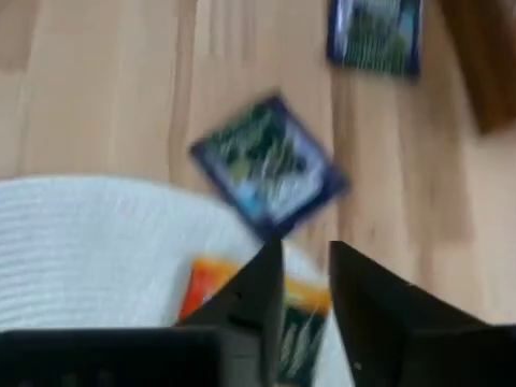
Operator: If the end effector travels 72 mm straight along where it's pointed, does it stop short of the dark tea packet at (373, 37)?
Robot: yes
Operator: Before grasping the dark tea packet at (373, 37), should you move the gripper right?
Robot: yes
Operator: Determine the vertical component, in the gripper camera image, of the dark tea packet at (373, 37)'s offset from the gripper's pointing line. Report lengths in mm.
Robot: up by 73
